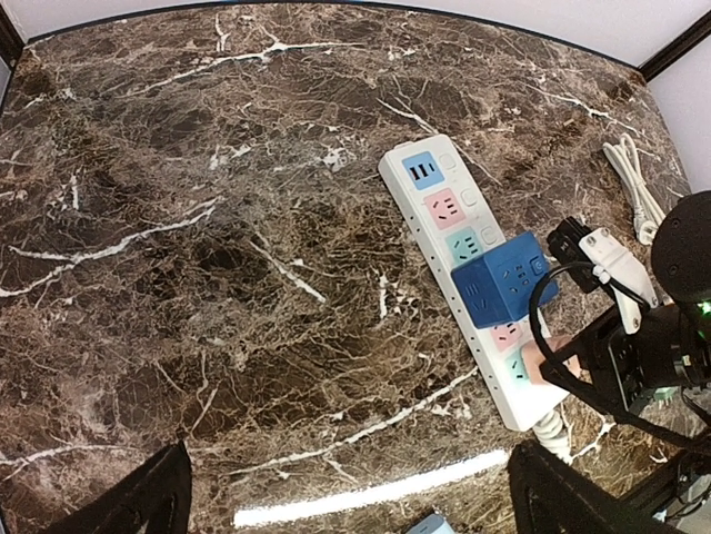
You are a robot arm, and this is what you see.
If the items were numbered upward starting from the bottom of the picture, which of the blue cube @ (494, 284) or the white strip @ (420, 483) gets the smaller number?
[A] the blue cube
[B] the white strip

B

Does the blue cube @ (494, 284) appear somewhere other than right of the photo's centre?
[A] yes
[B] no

B

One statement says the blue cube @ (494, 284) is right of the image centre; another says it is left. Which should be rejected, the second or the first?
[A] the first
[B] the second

B

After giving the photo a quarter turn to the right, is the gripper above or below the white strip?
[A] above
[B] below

A

